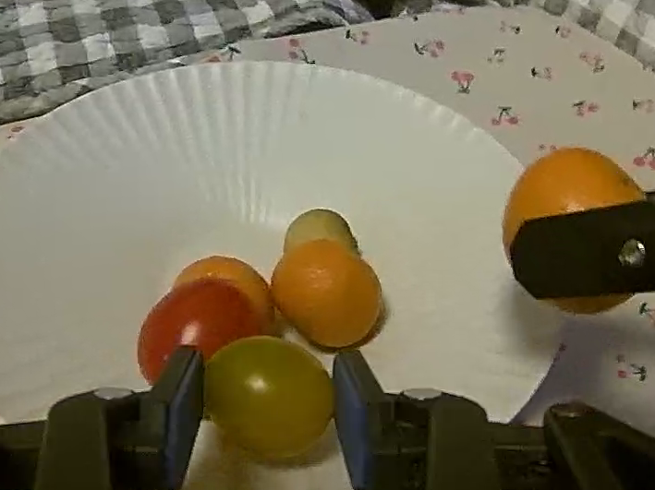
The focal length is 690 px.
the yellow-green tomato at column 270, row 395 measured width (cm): 3.0
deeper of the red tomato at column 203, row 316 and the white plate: white plate
